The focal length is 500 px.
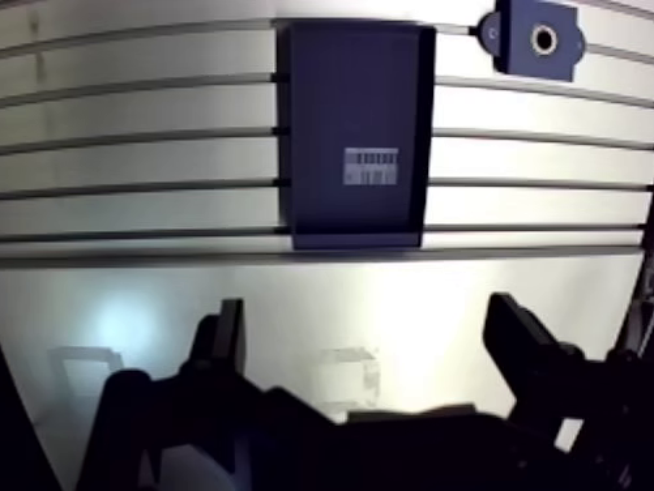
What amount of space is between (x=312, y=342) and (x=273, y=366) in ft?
0.182

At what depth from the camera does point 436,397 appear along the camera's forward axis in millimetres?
597

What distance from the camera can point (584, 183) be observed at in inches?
19.96

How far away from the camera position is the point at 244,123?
0.445m

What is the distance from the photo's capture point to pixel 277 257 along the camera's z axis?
50.0 cm

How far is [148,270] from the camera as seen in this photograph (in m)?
0.484

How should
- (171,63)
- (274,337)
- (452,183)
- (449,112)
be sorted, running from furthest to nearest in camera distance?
(274,337), (452,183), (449,112), (171,63)

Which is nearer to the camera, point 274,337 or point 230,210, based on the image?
point 230,210

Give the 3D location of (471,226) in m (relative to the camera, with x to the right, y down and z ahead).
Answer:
(0.153, -0.020, 0.513)

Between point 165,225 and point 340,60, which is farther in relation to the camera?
point 165,225

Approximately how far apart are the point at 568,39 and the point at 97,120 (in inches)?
17.94

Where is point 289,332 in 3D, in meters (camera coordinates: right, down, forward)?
(-0.040, 0.093, 0.534)

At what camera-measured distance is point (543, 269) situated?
530 mm

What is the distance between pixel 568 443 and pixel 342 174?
0.563 m

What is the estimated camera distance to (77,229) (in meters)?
0.471

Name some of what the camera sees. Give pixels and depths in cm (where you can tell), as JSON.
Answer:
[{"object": "slotted table", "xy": [120, 157], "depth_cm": 44.6}, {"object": "smooth unslotted strip", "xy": [249, 300]}, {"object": "housing", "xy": [530, 41], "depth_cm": 40.8}, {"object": "dark flat tray", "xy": [329, 103], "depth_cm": 43.7}, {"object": "barcode label", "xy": [371, 165], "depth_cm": 46.6}]

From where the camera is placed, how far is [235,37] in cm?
41.0

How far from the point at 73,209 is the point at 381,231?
1.021 ft
